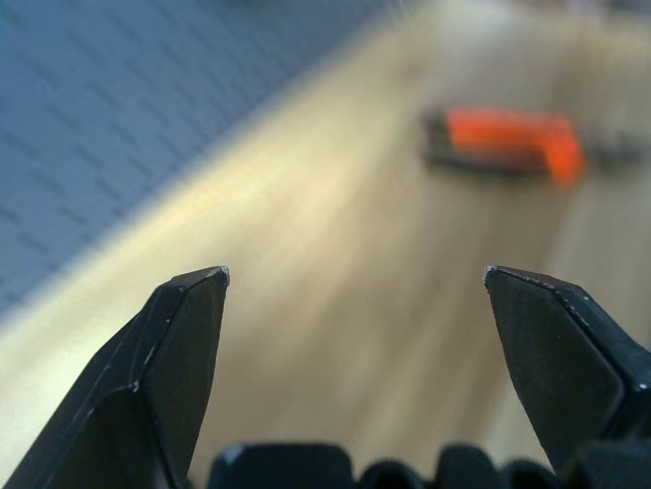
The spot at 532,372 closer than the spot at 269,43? Yep.
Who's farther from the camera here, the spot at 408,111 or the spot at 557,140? The spot at 408,111.
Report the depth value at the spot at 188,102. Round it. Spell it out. Eleven inches.
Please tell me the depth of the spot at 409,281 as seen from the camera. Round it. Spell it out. Nine inches.
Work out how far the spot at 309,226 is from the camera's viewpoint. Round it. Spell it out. Ten inches.
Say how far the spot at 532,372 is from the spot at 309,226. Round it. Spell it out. Seven inches.
